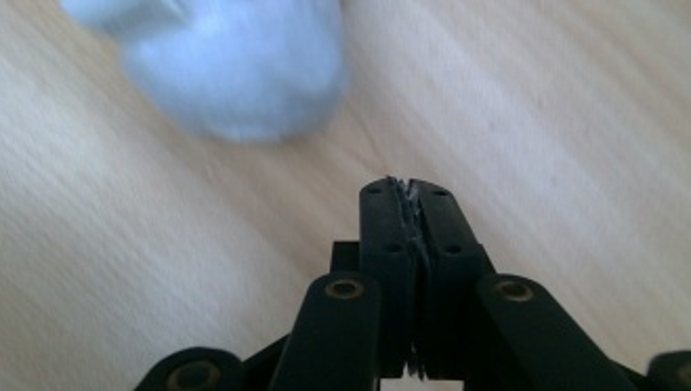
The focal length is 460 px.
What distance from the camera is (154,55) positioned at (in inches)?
3.83

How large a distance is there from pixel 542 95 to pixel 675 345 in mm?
109

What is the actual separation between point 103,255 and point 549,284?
148mm

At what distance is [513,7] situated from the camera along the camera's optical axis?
15.4 centimetres

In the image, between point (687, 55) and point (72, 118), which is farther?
point (687, 55)

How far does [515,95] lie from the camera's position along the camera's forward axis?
0.510ft

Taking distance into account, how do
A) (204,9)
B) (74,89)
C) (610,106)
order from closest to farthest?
(204,9) → (74,89) → (610,106)

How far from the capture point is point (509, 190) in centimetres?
15.7

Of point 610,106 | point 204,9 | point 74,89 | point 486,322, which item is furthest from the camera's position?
point 610,106

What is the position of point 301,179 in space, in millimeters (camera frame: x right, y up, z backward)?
(-14, 5, -148)

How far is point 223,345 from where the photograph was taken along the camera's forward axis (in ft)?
0.483

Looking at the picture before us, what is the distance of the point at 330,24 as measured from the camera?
0.346ft

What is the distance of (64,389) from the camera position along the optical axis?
142 mm

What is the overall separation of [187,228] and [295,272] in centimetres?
3.6

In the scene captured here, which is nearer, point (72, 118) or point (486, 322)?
point (486, 322)

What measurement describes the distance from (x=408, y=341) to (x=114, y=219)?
4.07 inches

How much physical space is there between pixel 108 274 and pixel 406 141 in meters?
0.102

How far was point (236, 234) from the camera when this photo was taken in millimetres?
146

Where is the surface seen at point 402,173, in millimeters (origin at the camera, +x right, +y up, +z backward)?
(19, 7, -152)

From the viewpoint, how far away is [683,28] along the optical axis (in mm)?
162

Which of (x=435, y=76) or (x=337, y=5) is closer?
(x=337, y=5)

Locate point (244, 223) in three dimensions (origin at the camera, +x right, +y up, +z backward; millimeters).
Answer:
(-32, -9, -146)
